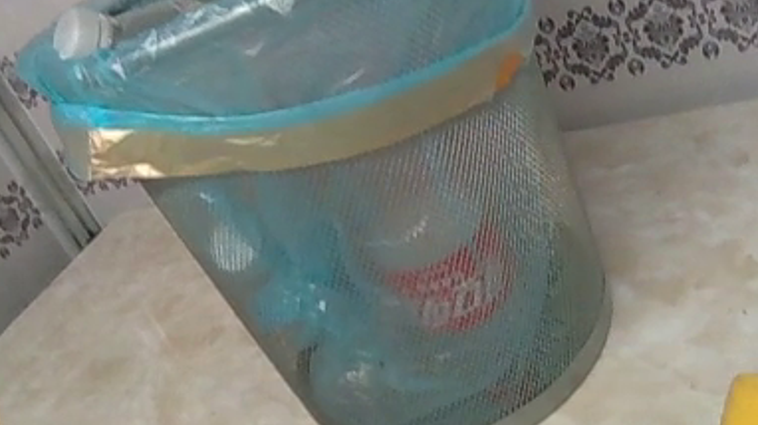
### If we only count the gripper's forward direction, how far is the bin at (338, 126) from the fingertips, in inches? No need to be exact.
9 inches

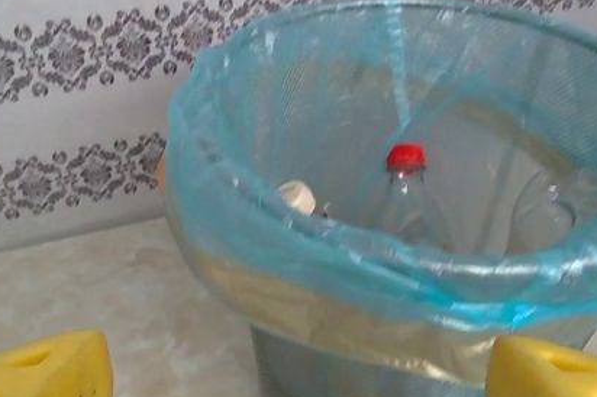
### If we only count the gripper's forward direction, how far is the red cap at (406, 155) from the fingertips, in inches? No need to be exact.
13 inches

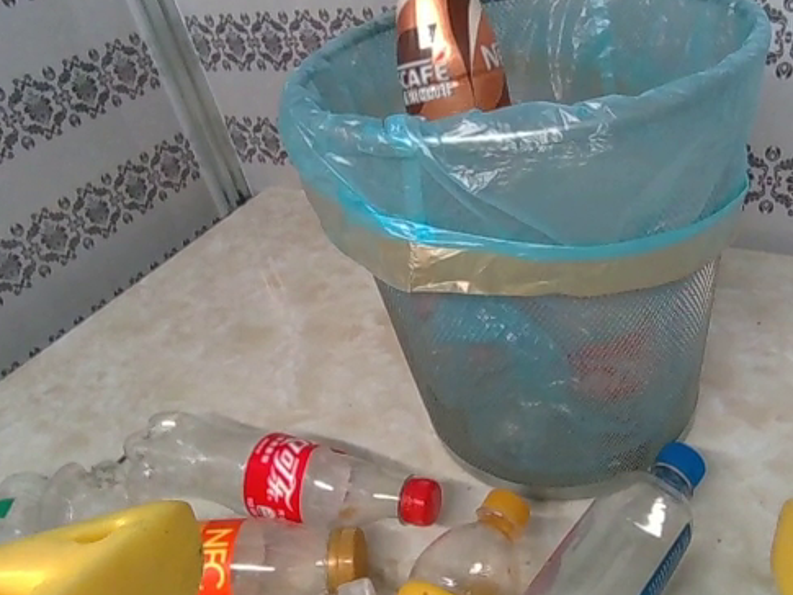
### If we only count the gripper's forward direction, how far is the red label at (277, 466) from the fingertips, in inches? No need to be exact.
10 inches

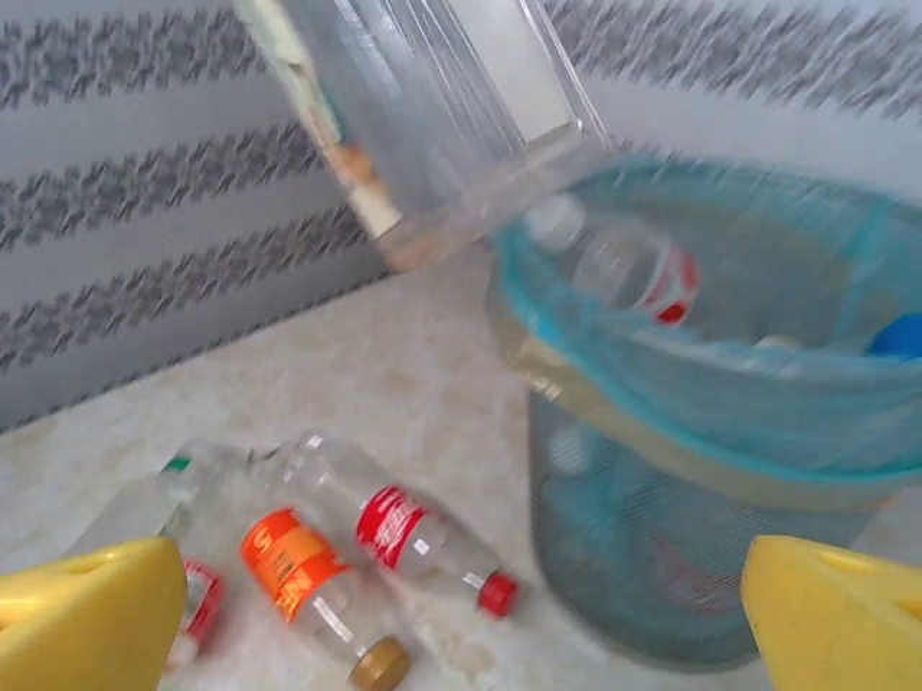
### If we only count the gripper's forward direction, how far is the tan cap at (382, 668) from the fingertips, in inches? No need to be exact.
7 inches

